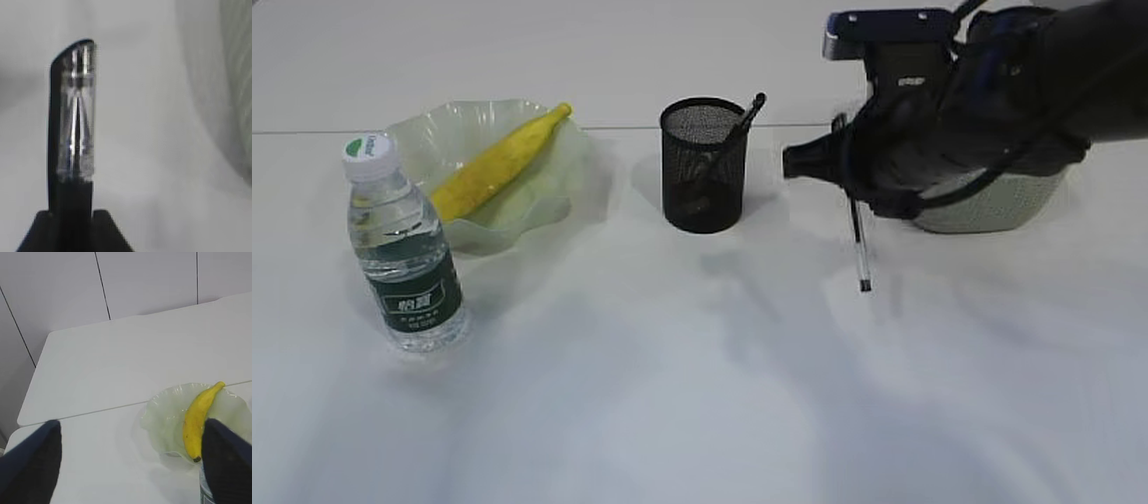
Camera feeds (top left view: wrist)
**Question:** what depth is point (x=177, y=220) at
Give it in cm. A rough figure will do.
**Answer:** 24cm

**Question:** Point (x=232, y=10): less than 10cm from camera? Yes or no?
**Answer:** no

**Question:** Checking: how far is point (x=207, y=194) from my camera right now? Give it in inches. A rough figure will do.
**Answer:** 10in

